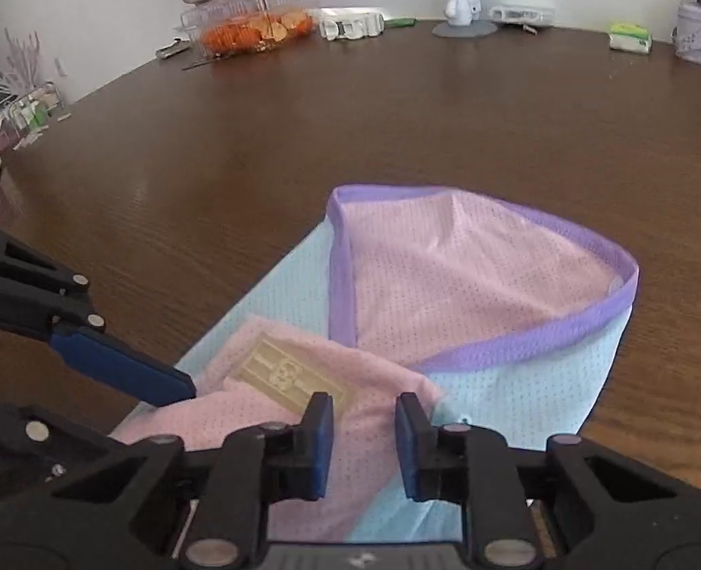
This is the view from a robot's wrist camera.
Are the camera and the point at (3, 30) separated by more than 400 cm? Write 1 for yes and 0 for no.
0
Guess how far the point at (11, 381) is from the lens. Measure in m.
0.249 m
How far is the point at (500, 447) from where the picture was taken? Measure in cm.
8.9 cm
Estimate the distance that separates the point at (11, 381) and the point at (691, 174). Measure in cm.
44.1 cm
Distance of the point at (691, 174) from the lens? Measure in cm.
26.7 cm
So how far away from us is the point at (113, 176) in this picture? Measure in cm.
44.6 cm
